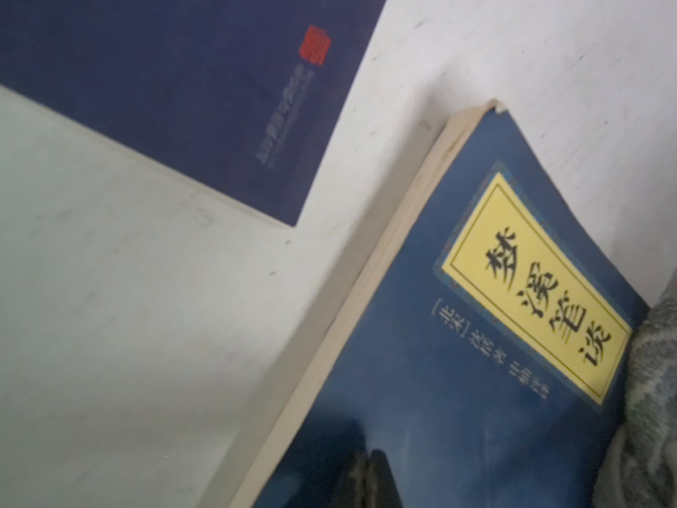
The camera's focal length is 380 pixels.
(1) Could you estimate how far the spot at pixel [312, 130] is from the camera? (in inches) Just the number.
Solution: 3.5
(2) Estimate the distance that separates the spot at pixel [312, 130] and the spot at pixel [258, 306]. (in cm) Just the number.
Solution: 4.0
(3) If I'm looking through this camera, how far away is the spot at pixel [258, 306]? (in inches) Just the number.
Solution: 3.6
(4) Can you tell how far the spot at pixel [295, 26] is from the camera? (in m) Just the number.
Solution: 0.084
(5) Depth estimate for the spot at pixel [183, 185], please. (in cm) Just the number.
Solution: 8.2
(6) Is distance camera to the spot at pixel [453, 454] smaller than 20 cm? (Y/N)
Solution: Y
